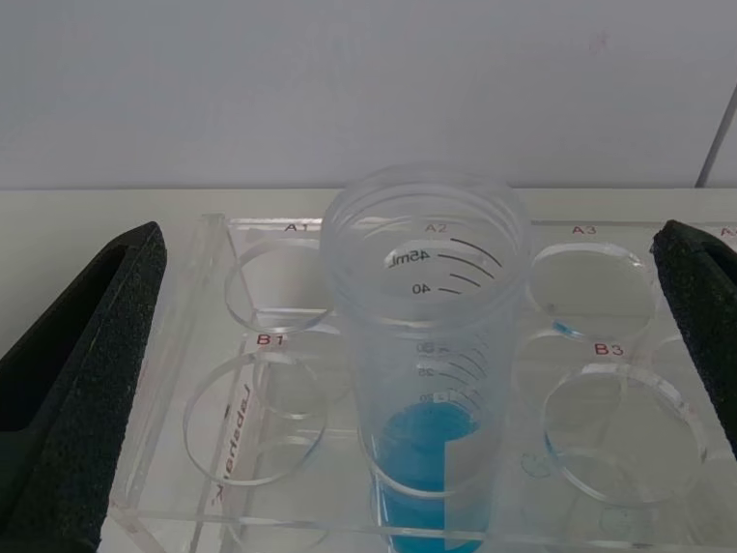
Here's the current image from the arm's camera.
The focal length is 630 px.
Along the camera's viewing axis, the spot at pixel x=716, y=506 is 18.2 centimeters out.
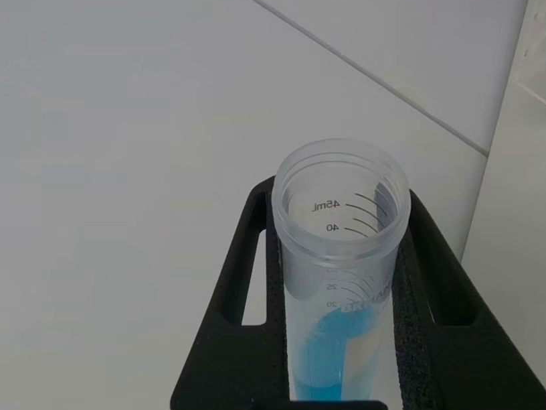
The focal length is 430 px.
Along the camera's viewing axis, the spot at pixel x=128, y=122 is 30.2 centimeters out.
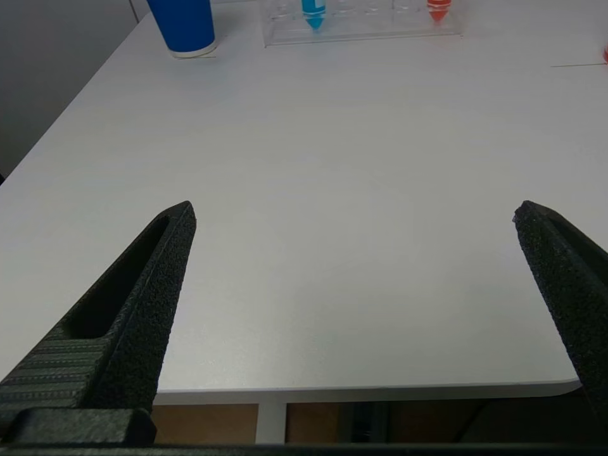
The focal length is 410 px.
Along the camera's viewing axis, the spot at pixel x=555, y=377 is 19.3 centimeters out.
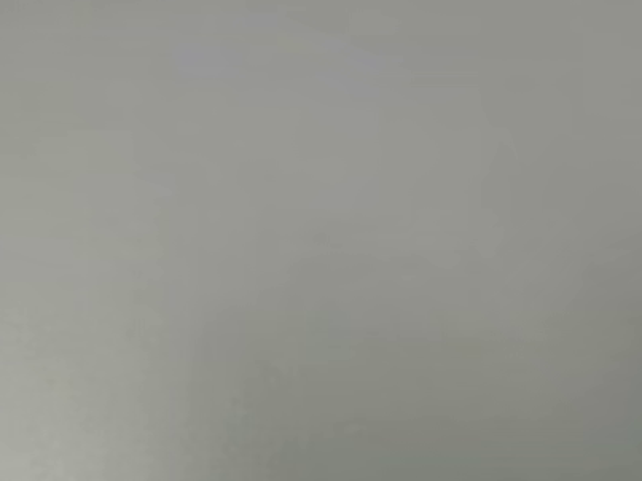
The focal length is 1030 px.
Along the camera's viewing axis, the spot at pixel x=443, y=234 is 26.5 centimeters out.
